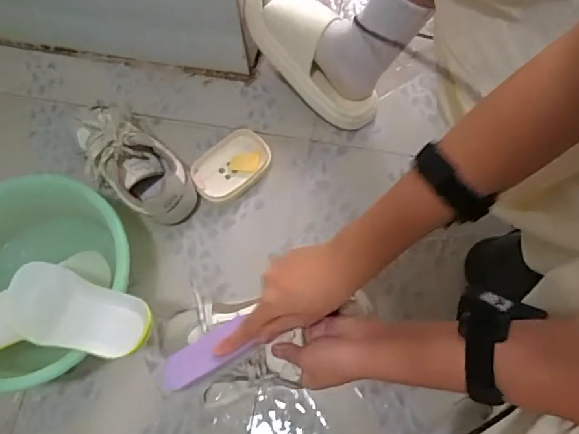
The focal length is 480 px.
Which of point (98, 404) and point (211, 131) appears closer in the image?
point (98, 404)

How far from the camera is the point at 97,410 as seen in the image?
60.5 cm

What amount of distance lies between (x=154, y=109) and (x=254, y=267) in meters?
0.307

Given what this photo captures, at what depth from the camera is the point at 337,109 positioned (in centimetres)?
69.8

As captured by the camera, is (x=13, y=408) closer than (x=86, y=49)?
Yes

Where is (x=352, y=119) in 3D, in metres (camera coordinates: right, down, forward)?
(0.091, -0.142, 0.700)

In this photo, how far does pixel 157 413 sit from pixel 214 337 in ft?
0.620

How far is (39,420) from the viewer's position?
61.2 cm

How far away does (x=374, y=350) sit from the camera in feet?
1.370

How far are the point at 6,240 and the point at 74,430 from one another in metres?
0.257

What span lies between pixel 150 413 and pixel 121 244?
21.3 centimetres

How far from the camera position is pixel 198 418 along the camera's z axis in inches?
23.55

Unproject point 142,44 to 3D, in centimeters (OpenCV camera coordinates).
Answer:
(-22.6, -26.4, 73.7)

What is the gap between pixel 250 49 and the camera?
72.4 centimetres

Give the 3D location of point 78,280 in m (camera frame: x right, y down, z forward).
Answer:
(-0.249, 0.075, 0.567)

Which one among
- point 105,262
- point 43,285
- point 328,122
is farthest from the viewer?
point 328,122

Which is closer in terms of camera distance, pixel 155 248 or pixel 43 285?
pixel 43 285

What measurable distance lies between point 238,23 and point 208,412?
20.61 inches

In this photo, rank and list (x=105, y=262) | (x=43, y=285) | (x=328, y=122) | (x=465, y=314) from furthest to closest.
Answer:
(x=328, y=122)
(x=105, y=262)
(x=43, y=285)
(x=465, y=314)

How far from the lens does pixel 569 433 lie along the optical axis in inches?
12.92

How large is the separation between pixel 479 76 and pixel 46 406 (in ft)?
2.114

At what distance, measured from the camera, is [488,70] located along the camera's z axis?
464 mm

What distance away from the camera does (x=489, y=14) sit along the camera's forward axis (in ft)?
1.459
